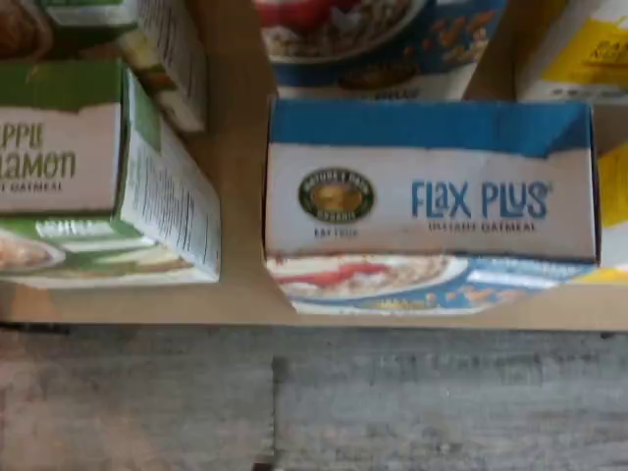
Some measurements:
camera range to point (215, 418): 484 mm
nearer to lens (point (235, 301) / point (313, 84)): Point (313, 84)
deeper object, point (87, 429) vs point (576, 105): Point (87, 429)
